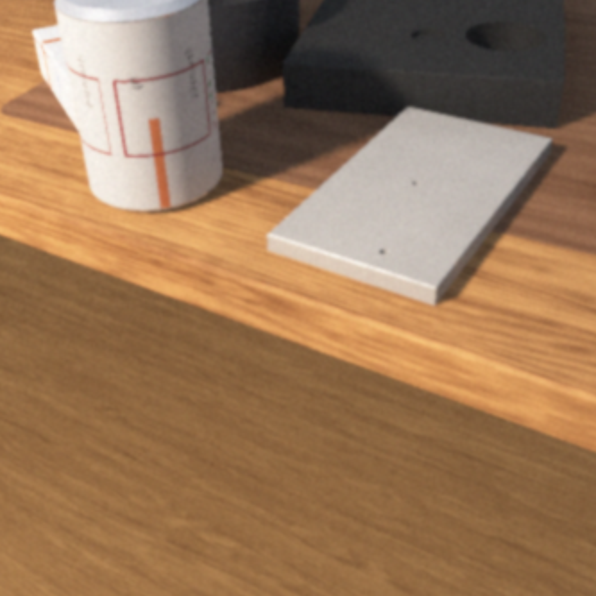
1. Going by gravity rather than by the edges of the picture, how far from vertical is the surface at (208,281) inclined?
0 deg.
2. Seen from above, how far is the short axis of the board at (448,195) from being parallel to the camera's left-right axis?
32 deg.
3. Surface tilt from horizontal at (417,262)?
0 deg.
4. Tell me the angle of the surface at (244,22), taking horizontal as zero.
89 deg.
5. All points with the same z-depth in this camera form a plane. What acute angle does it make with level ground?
52 deg.
